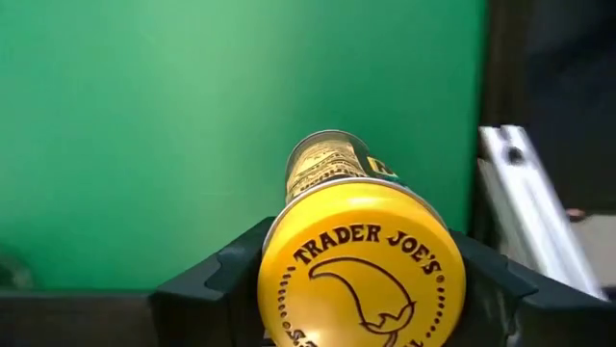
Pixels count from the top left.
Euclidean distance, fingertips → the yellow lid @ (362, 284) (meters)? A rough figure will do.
0.04 metres.

